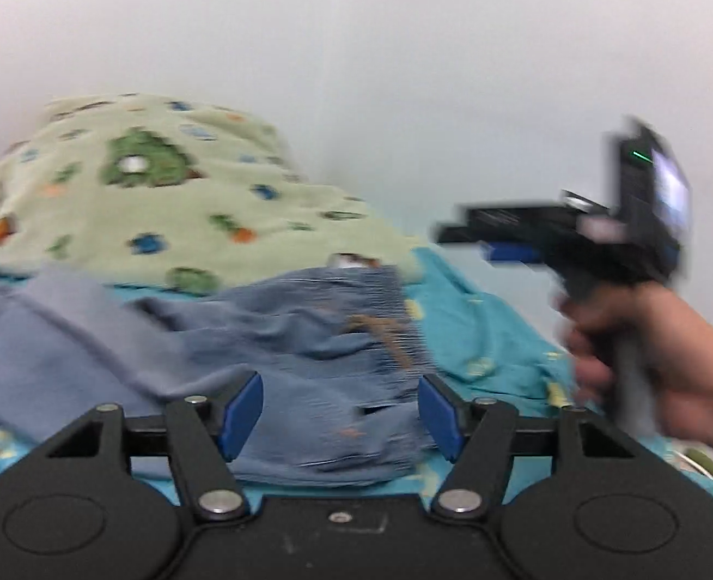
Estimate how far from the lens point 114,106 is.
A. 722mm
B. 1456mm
A
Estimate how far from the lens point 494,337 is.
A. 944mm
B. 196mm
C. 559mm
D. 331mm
C
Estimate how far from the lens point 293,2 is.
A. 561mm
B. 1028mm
B
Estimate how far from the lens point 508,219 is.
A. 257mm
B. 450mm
A
